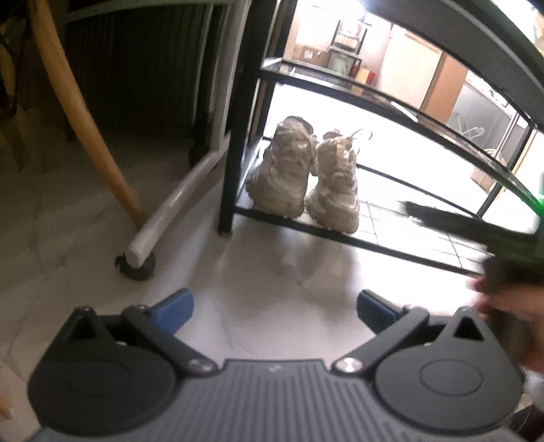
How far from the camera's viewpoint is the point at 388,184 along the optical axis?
2.225 feet

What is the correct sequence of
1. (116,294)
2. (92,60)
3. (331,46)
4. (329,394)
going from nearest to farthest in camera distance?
1. (329,394)
2. (116,294)
3. (92,60)
4. (331,46)

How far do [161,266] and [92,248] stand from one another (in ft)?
0.403

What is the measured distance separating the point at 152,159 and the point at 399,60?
2.592 m

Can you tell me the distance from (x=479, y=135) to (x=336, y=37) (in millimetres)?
1956

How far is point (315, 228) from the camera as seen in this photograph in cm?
38.0

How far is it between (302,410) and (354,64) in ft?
10.353

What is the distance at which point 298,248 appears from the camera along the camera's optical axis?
411 millimetres

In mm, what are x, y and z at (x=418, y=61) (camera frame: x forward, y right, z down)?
(1818, 1463, -1742)

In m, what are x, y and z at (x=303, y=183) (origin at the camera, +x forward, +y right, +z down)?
(0.389, 0.045, -0.078)

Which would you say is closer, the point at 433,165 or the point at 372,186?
the point at 372,186

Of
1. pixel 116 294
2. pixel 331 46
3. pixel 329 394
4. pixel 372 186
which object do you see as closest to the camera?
pixel 329 394

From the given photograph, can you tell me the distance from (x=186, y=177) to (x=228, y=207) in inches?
3.26

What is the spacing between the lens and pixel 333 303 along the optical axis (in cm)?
34.8

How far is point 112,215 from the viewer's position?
37.0 centimetres

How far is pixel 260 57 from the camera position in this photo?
0.750 ft

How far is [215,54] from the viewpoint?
0.358m

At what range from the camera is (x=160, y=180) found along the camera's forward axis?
46.3cm

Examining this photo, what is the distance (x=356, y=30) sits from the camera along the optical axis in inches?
85.07

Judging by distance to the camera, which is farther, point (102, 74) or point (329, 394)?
point (102, 74)

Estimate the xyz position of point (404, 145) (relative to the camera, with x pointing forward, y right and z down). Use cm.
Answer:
(114.2, 67.4, -45.5)

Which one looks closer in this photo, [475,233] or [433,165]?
[475,233]

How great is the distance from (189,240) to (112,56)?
0.442 m
